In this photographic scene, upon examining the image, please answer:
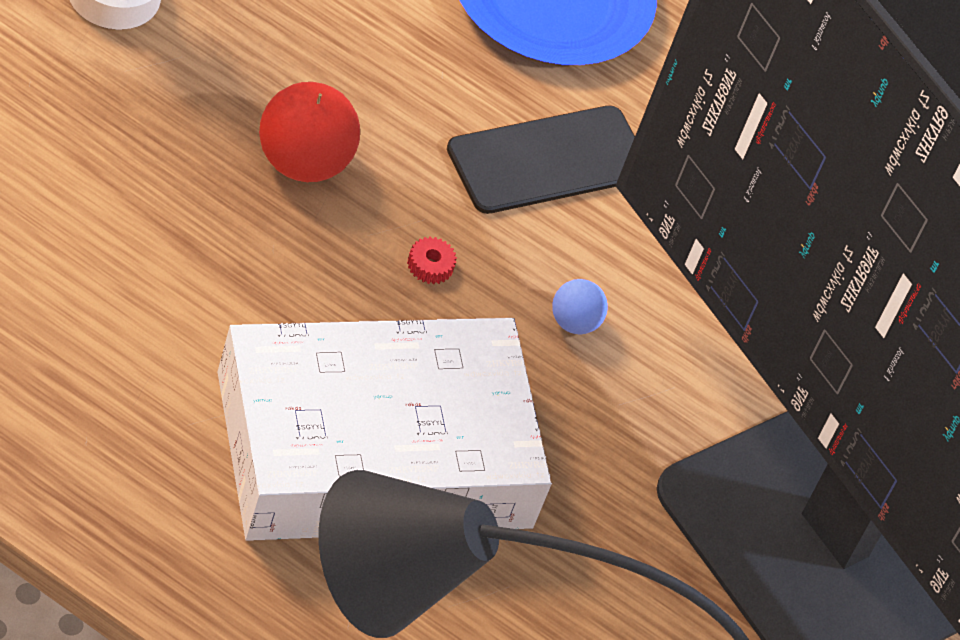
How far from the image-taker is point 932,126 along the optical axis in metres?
2.394

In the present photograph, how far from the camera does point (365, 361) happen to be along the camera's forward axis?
2651mm

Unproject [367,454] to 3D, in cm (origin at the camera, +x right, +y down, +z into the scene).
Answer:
(-8.2, 9.8, 260.3)

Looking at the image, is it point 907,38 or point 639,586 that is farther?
point 639,586

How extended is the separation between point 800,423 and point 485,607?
27.2 centimetres

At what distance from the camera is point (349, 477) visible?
2.360 meters

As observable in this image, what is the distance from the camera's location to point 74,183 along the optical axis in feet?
9.086

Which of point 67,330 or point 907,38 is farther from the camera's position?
point 67,330

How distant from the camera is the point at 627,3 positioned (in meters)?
2.987

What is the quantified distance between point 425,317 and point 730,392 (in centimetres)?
24.5

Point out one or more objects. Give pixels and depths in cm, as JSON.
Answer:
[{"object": "phone", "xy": [542, 158], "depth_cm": 287.3}, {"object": "box", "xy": [379, 416], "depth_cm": 262.5}]

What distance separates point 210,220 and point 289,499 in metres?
0.297

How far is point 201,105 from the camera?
2841mm

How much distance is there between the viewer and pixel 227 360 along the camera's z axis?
265.7cm

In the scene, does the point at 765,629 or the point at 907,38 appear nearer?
the point at 907,38

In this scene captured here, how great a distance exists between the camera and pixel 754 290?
264.7cm

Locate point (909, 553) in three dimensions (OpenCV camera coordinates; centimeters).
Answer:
(31.2, 16.9, 259.8)

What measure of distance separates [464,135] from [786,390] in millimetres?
377
